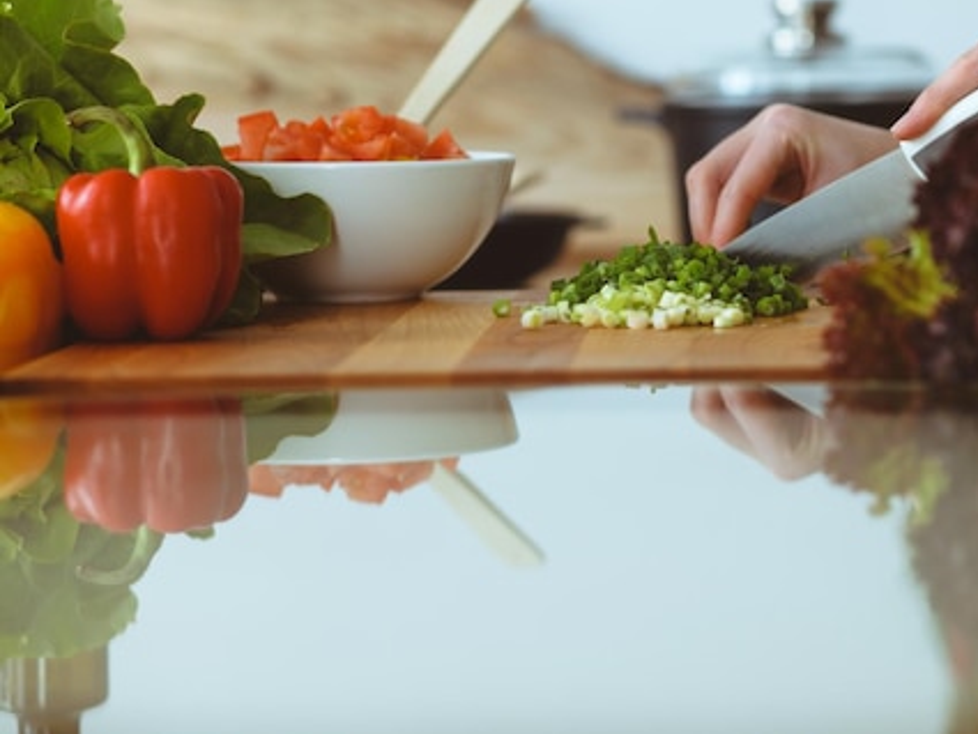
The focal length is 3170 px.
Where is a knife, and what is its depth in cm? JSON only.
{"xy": [859, 199], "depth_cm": 164.5}
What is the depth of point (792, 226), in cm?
167.4
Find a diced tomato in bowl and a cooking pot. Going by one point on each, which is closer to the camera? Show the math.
Diced tomato in bowl: at (373, 201), depth ≈ 171.1 cm
Cooking pot: at (788, 81), depth ≈ 253.9 cm
Compare the depths: 171.1 < 253.9
Answer: diced tomato in bowl
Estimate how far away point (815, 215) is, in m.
1.661
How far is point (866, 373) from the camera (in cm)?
138.8
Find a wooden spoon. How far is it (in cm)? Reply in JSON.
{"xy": [465, 47], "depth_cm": 186.6}
